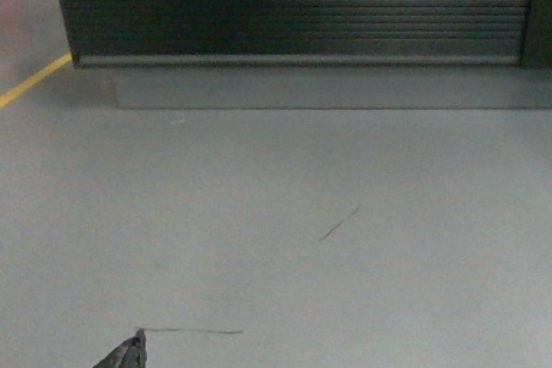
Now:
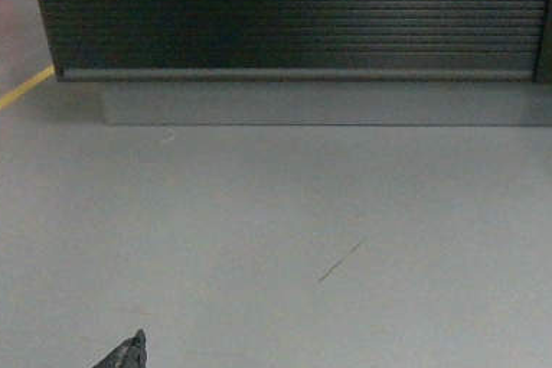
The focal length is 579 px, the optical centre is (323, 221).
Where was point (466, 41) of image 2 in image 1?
[455, 28]
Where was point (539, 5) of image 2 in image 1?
out of view
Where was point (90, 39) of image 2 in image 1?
[105, 27]
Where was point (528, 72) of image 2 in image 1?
[514, 58]
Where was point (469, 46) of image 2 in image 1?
[458, 33]
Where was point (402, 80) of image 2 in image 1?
[397, 65]
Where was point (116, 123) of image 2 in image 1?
[128, 107]
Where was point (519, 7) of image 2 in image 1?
out of view
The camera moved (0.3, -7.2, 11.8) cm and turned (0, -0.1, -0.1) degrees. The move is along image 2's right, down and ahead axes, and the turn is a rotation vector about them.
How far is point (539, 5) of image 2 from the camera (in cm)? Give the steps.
Match in image 1: out of view, so can't triangulate
Depth by eye ≈ 152.7 cm
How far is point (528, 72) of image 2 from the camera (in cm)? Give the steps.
Match in image 1: (514, 58)
Lens distortion: small
Corrected for the turn = (514, 58) rotated by (0, 0.1, 0.1) degrees = (515, 58)
Shift in y = 58 − 72 = -14 px
Pixels from centre = 58 − 221 = -163 px
Depth = (focal length × move down − pixels from centre × move ahead) / shift = (579 × (-7.2) − (-163) × 11.8) / (-14) = (-4168.8 − (-1923.4)) / (-14) = -2245.4 / (-14) = 160.4 cm
